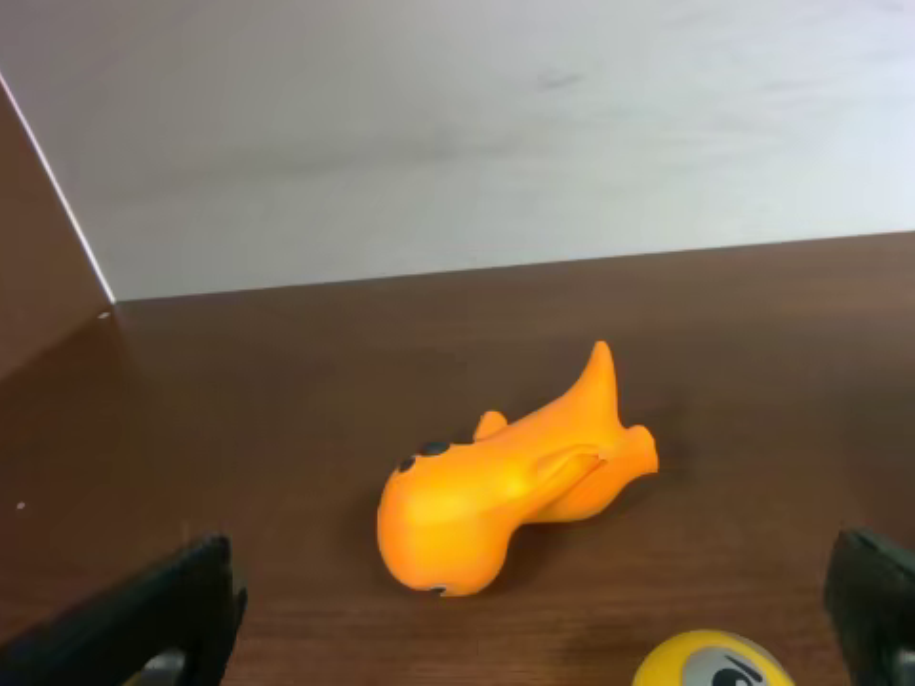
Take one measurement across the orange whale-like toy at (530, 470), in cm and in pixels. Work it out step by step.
Actual size ≈ 12.9 cm
Edge pixels: (383, 558), (619, 418)
Size in pixels = √((619 - 383)² + (558 - 418)²) = 274 px
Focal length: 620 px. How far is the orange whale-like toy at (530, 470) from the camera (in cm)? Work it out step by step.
Depth = focal length · actual size / size in pixels = 620 · 12.9 / 274 = 29.2 cm
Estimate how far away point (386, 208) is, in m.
0.618
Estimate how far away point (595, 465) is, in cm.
28.5
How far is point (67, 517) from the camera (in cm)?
38.2
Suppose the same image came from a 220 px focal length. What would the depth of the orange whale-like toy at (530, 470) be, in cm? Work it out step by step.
Depth = focal length · actual size / size in pixels = 220 · 12.9 / 274 = 10.4 cm
